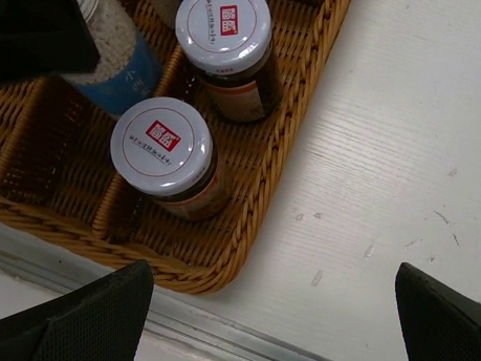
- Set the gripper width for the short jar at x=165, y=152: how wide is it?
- I'd estimate 5.5 cm.
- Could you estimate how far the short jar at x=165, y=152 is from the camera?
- I'd say 24.8 cm.
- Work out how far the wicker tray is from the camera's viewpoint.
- I'd estimate 32.3 cm.
